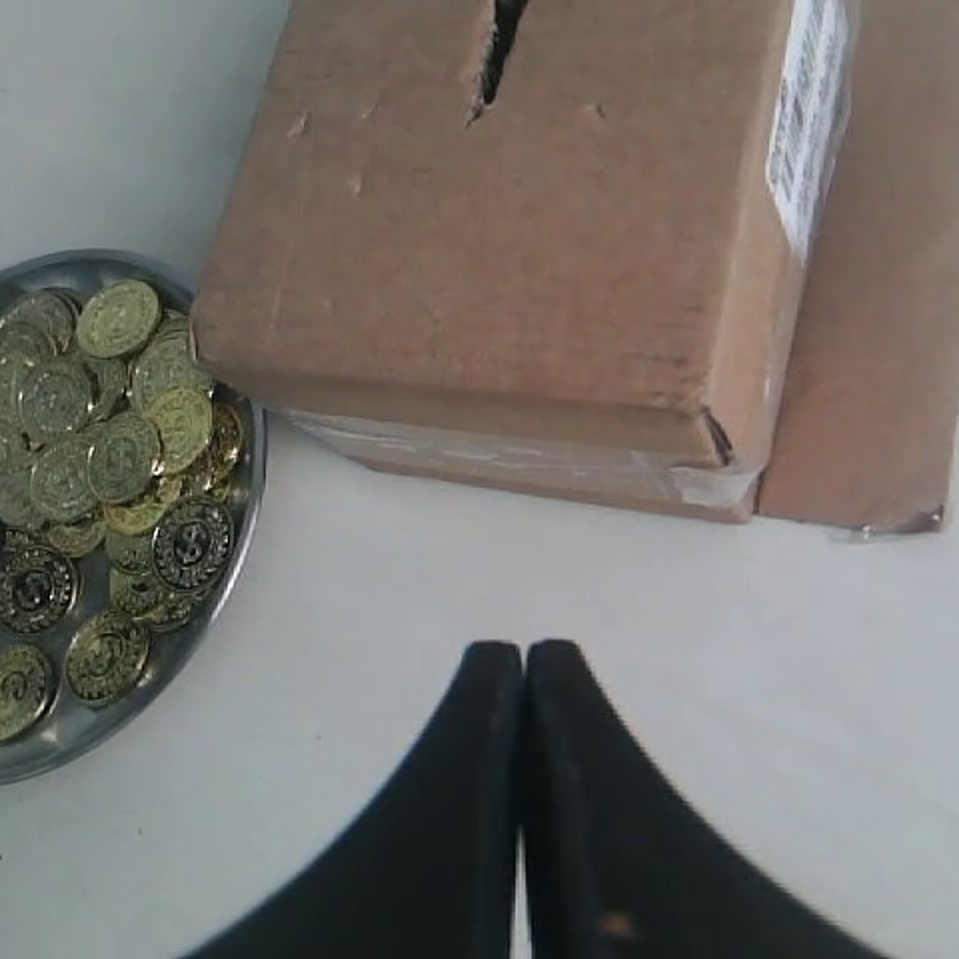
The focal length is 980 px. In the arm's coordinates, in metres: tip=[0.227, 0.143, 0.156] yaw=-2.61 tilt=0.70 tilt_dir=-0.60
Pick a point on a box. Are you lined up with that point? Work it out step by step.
Box: pixel (522, 220)
Going straight down, the gripper lands at: (716, 711)
Error right in the picture ≈ -0.027 m
Error up in the picture ≈ 0.110 m
Picture right, in the arm's axes = (cos(yaw), sin(yaw)) = (cos(-2.61), sin(-2.61)) = (-0.862, -0.507)
Picture up, in the arm's axes = (-sin(yaw), cos(yaw)) = (0.507, -0.862)
Move = error right × picture right + error up × picture up = -0.027 × (-0.862, -0.507) + 0.110 × (0.507, -0.862) = (0.079, -0.081) m
New position = tip + move = (0.227, 0.143) + (0.079, -0.081) = (0.306, 0.062) m
Distance to move = √(0.079² + (-0.081)²) = 0.113 m
Lined up (within 0.02 m)? 0.113 ≥ 0.02, so no
